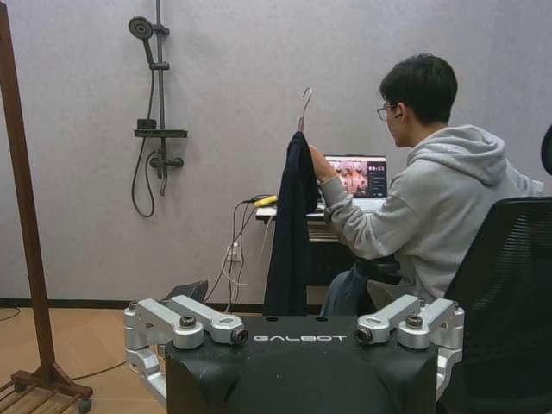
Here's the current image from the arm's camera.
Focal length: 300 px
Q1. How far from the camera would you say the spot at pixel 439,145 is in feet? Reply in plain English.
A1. It's about 3 ft away.

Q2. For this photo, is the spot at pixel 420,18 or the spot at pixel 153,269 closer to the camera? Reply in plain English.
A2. That's the spot at pixel 420,18.

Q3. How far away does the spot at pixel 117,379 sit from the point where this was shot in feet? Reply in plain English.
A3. Estimated at 5 ft.

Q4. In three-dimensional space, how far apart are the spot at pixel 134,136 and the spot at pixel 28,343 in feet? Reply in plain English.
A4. approx 4 ft

